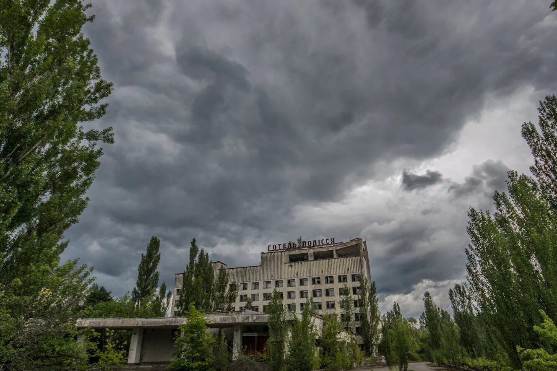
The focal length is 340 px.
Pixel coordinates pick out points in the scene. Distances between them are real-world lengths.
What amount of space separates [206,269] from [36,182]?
2322 cm

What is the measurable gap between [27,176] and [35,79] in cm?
305

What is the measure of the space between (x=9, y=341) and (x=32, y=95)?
20.5ft

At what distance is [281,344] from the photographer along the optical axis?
54.4 ft

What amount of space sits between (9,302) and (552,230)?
1499 centimetres

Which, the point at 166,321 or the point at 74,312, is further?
the point at 166,321

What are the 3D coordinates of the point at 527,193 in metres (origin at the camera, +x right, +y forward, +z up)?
(8.91, 11.76, -0.33)

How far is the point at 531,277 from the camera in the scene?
1055cm

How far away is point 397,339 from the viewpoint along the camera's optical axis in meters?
21.9

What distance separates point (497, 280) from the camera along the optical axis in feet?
40.2

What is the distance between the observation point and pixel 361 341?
44290 mm

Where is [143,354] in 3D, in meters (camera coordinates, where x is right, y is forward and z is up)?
(-9.90, 24.40, -12.57)

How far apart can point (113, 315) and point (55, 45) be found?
35.5 metres

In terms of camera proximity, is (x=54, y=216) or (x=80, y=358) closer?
(x=80, y=358)

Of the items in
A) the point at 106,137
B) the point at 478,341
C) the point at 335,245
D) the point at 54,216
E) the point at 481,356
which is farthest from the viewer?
the point at 335,245

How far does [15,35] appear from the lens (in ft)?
32.7

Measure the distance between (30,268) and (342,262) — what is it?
52294 mm

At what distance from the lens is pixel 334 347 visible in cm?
1712

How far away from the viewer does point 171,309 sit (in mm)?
59997

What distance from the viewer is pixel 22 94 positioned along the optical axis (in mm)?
9572

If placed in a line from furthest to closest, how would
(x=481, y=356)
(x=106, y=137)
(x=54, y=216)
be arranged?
(x=481, y=356) > (x=106, y=137) > (x=54, y=216)

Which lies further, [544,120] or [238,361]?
[238,361]

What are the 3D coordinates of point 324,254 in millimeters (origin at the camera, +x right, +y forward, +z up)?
(8841, 62144, -13271)
